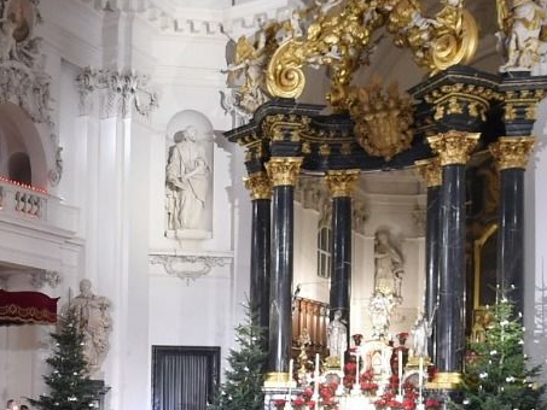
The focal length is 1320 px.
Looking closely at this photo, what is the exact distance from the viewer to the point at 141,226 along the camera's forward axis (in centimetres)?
1966

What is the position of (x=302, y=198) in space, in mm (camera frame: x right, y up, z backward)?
(415, 103, -21351)

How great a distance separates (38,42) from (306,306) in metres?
5.74

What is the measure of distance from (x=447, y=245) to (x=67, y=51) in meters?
5.81

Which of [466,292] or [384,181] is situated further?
[384,181]

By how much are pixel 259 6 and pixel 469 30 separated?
4175 mm

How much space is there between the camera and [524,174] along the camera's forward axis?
1820 centimetres

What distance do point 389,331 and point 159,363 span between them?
3858 mm

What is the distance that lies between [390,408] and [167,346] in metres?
4.40

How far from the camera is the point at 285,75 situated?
1858 centimetres

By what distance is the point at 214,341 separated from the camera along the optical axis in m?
20.4

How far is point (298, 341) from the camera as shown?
18.9 m

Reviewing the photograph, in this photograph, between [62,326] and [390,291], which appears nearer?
[62,326]

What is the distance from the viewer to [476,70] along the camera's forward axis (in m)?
17.4

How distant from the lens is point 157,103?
20.3 m

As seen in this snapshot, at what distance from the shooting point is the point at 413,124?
60.7 ft

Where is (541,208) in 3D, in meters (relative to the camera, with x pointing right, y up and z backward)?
(3.46, -0.05, -18.50)

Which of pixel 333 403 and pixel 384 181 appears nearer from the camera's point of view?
pixel 333 403

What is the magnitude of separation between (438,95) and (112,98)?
181 inches

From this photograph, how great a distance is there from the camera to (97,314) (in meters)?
18.4

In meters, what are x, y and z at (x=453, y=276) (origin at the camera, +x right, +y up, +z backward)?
(2.21, -0.91, -17.43)
